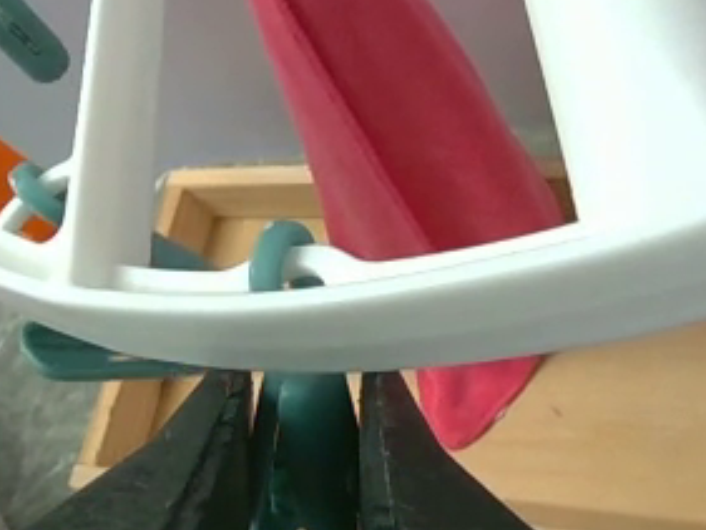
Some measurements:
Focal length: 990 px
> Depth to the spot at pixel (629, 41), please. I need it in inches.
4.4 in
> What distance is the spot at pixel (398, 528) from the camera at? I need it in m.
0.083 m
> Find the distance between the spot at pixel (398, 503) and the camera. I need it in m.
0.089 m
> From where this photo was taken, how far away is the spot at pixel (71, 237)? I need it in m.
0.130 m
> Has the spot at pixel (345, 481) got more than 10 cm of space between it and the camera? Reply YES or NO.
YES
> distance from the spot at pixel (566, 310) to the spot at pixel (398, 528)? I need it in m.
0.035 m
